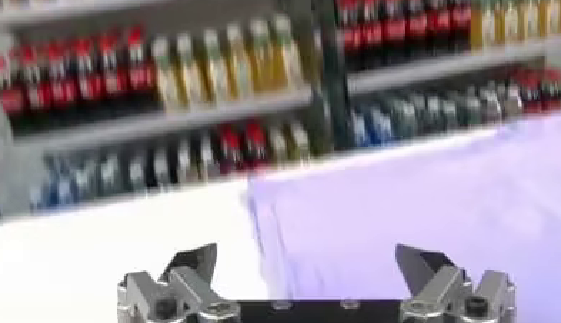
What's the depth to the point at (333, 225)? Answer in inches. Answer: 14.5 inches.
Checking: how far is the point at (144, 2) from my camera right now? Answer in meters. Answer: 1.302 meters.
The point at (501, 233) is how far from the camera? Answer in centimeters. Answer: 33.7 centimeters.
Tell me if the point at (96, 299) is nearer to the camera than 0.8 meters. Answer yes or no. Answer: Yes.
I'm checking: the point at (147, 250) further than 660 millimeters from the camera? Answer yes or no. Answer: No.
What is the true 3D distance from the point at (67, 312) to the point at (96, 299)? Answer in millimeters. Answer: 19 millimeters.
